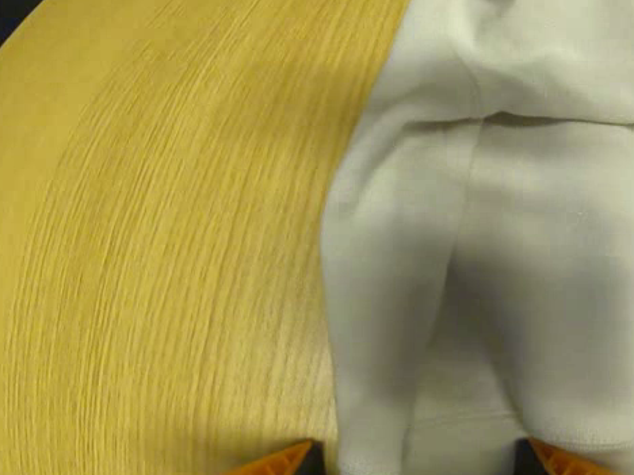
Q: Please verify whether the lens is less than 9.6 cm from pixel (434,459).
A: no
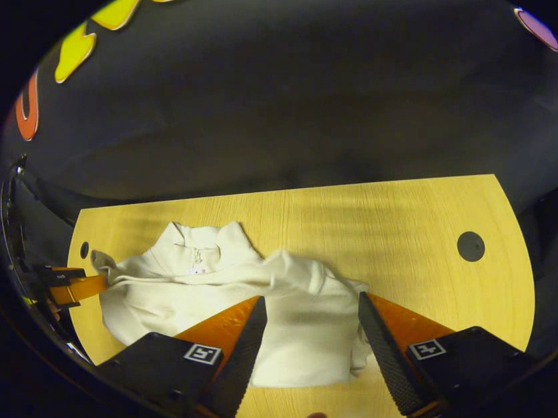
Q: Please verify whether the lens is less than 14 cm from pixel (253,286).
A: no
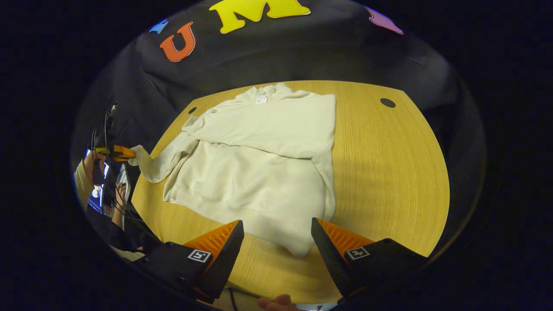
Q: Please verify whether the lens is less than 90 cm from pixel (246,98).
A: yes
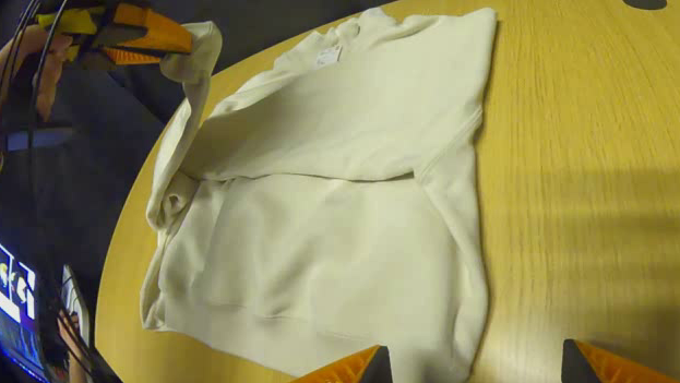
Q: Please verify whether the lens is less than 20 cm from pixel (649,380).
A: yes
